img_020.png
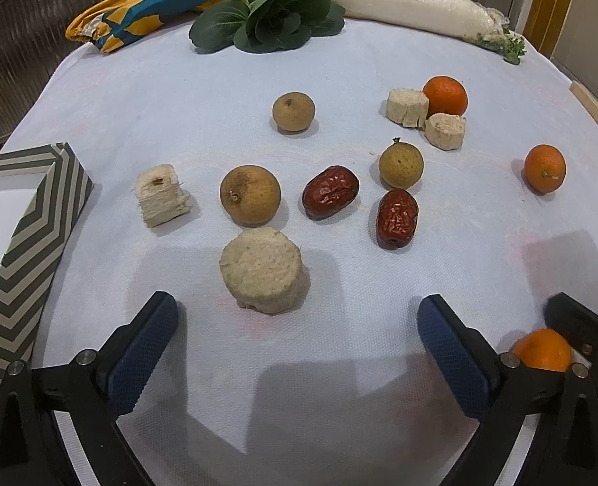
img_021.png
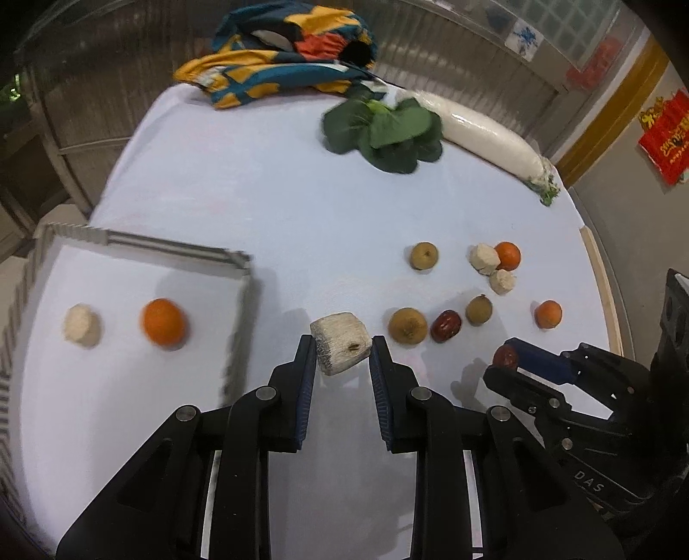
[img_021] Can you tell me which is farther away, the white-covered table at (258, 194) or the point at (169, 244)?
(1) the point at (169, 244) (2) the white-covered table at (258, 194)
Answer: (2) the white-covered table at (258, 194)
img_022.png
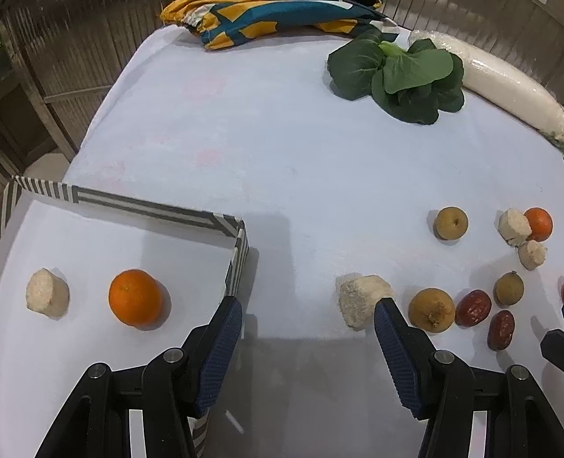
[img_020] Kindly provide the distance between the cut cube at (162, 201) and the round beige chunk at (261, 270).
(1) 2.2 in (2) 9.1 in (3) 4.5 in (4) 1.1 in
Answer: (1) 2.2 in
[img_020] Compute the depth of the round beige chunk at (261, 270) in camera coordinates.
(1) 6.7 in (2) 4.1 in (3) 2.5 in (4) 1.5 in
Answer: (2) 4.1 in
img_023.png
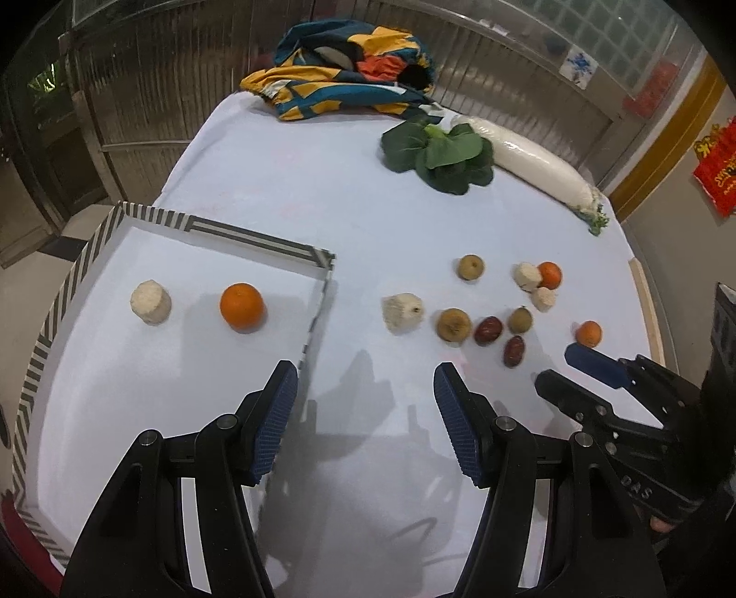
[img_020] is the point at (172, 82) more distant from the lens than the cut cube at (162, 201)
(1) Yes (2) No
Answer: (1) Yes
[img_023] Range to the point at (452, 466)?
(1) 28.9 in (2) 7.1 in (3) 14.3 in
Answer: (2) 7.1 in
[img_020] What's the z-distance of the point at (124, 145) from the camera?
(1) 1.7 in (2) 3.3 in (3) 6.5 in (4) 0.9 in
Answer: (3) 6.5 in
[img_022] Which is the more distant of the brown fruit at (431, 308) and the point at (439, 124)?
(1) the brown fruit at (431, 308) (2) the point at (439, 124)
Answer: (2) the point at (439, 124)
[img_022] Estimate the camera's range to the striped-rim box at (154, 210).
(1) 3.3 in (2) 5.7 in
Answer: (2) 5.7 in
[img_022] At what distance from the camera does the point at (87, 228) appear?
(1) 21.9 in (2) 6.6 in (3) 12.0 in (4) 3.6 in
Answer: (2) 6.6 in
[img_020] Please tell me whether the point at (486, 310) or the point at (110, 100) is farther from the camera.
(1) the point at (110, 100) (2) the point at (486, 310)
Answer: (1) the point at (110, 100)
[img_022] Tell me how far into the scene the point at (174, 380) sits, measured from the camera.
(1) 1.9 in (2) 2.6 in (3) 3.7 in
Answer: (2) 2.6 in
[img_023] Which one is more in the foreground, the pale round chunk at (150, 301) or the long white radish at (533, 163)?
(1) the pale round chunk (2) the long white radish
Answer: (1) the pale round chunk
